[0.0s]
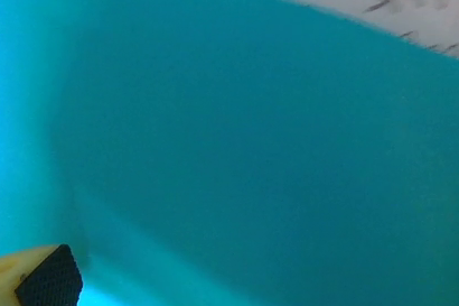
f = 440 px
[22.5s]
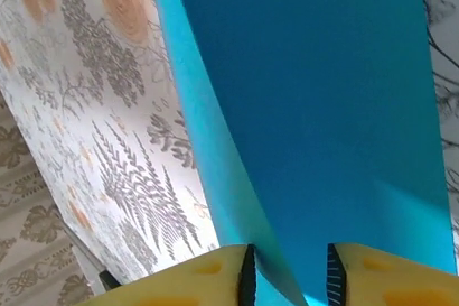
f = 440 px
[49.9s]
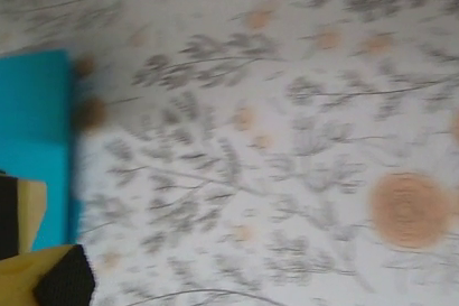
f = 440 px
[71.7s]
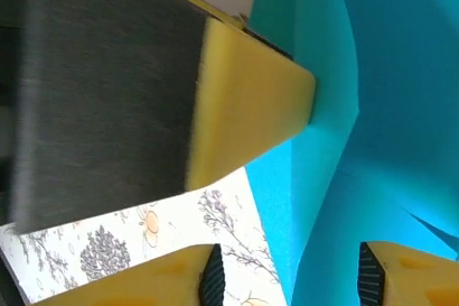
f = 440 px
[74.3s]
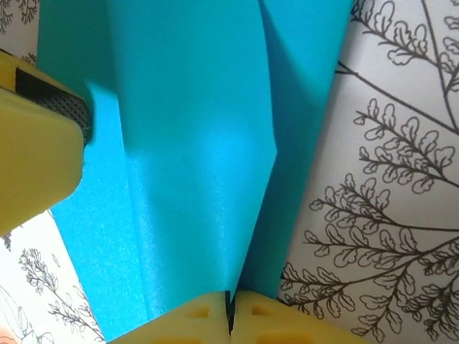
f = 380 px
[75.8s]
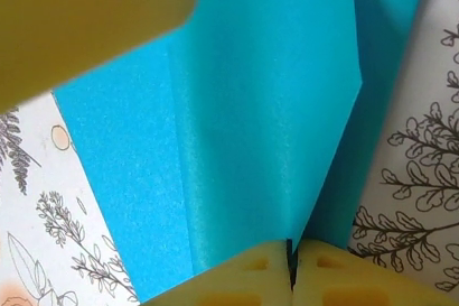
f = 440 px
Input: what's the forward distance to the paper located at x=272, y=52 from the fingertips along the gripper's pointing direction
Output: 1.4 cm
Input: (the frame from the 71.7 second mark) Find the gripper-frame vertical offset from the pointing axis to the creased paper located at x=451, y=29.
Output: 3.9 cm up
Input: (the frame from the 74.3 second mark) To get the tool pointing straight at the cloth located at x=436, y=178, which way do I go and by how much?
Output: 3.7 cm to the right and 4.1 cm up
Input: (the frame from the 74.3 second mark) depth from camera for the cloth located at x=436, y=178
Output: 6.8 cm
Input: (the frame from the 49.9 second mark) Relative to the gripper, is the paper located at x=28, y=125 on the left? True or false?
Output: True
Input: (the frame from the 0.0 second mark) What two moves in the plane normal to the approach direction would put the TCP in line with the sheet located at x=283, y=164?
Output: 0.2 cm to the left and 1.9 cm up
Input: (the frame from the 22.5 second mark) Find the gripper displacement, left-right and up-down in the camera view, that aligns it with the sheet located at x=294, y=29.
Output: 0.0 cm to the right and 5.0 cm up
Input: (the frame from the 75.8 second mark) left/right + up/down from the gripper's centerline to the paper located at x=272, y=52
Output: 0.4 cm to the left and 4.3 cm up
